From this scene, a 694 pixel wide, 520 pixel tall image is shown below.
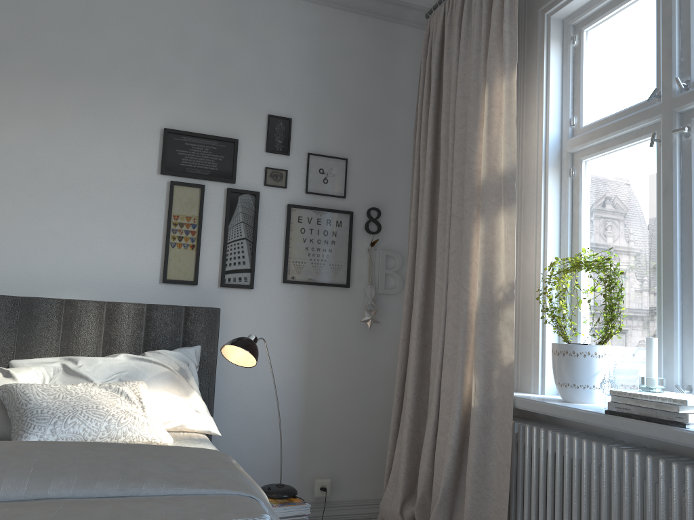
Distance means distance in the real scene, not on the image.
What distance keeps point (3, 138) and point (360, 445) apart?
228cm

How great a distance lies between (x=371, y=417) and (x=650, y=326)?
5.17 ft

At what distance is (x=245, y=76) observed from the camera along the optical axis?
3.13 meters

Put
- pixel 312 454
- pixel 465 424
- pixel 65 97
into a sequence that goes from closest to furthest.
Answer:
pixel 465 424 < pixel 65 97 < pixel 312 454

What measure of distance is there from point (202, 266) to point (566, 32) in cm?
197

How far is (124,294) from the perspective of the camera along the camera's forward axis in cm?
284

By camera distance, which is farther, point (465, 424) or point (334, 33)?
point (334, 33)

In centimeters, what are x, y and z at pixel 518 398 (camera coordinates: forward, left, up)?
(226, -65, -48)

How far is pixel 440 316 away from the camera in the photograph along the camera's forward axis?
2733mm

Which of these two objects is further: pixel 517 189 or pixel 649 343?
pixel 517 189

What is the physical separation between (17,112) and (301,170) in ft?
4.43

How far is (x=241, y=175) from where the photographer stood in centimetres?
308

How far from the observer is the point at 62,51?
9.28ft

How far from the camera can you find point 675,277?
196 centimetres

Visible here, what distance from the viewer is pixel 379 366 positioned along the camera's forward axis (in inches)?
129

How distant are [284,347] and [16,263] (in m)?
1.30

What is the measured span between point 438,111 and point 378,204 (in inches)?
24.2

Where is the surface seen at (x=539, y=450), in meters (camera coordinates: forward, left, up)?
(2.19, -0.70, -0.65)

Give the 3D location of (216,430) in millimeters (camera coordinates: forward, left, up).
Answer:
(2461, 534, -653)

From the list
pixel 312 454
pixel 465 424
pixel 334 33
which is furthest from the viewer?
pixel 334 33

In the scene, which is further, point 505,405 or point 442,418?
point 442,418

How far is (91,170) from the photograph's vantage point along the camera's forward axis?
2834mm

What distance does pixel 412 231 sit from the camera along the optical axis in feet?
9.98
